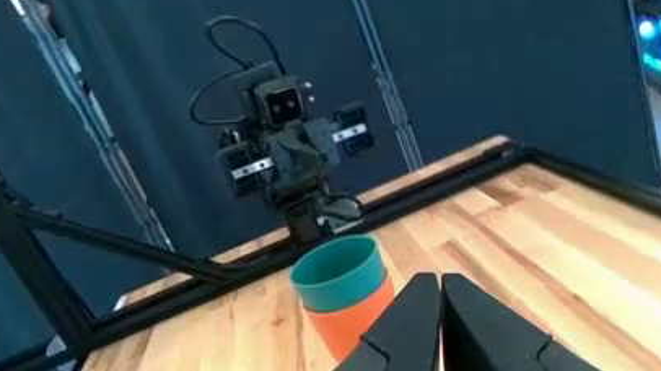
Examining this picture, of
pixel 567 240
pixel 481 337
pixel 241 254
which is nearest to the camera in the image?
pixel 481 337

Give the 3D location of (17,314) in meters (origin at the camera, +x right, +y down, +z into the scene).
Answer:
(-0.890, 0.373, 1.605)

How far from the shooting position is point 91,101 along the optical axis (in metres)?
1.572

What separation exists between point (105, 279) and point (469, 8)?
1.292 metres

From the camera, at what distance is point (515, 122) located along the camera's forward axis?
1.673 m

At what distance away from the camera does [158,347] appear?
72.8 cm

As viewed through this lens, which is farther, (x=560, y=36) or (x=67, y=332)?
(x=560, y=36)

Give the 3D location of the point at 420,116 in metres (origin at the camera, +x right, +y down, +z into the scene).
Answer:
(0.287, -0.216, 1.646)

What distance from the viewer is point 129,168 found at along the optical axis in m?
1.623

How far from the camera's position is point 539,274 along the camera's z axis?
52.9cm

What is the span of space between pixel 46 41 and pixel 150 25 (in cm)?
27.5

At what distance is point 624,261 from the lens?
488 millimetres

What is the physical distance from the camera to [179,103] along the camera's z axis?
5.222 ft

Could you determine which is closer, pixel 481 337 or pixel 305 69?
pixel 481 337

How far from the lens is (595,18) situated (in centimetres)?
161.9

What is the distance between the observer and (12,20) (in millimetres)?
1516

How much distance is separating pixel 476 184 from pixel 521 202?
0.423 feet

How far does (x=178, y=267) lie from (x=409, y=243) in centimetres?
33.4

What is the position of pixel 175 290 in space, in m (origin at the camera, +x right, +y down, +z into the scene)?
(-0.234, 0.161, 0.833)

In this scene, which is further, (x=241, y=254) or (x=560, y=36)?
(x=560, y=36)

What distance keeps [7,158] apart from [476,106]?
4.508ft

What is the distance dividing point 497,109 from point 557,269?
1.220m

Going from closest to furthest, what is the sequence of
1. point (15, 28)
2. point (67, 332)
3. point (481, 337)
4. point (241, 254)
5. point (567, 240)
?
1. point (481, 337)
2. point (567, 240)
3. point (67, 332)
4. point (241, 254)
5. point (15, 28)
